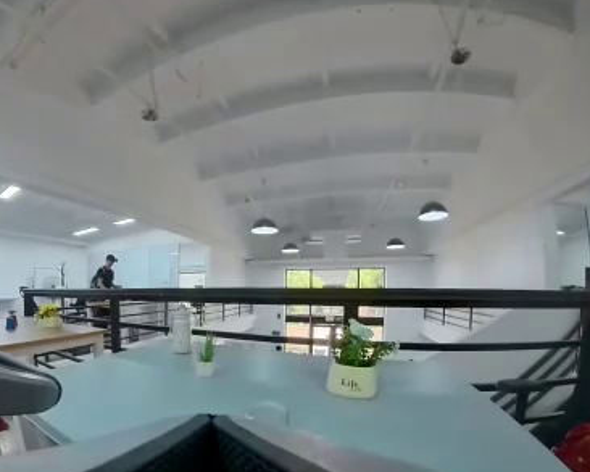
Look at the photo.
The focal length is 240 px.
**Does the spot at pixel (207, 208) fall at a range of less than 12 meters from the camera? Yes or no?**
Yes

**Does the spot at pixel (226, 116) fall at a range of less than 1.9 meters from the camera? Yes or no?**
No

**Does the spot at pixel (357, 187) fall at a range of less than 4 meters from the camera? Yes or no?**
No

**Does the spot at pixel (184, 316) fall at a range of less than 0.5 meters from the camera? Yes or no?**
No

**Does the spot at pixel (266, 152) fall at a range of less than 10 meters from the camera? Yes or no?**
Yes

